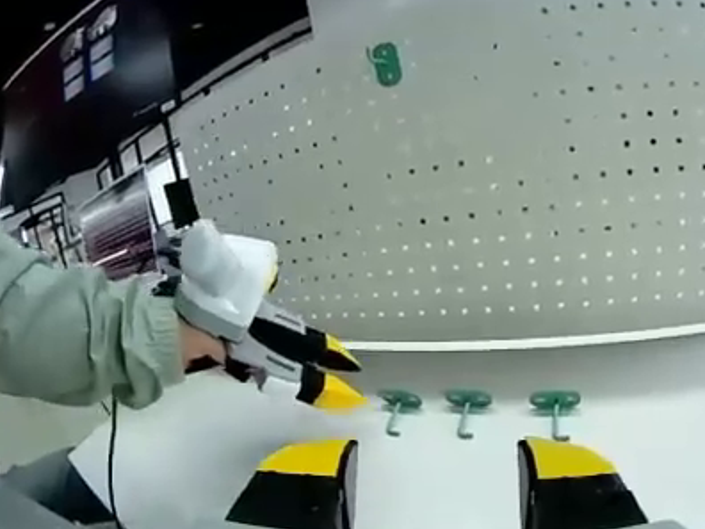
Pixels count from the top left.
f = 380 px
Measured in 3D, the distance from the green hooks near [463, 401] to pixel [435, 348] is 4 inches.
The z-distance from the camera to the pegboard near [552, 166] is 11 inches.
Pixel [435, 348] is farther from the camera than pixel [360, 48] by 4 inches.
The distance from the camera to the green hooks near [463, 401] is 12 inches.
